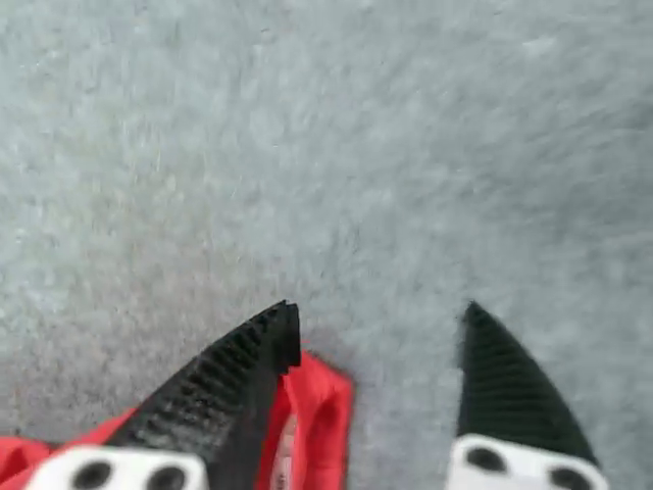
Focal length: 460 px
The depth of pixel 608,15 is 18.8 cm.
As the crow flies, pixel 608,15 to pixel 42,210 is 30.7 cm.
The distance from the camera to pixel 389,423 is 22.4 cm.
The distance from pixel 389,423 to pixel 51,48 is 28.0 cm.
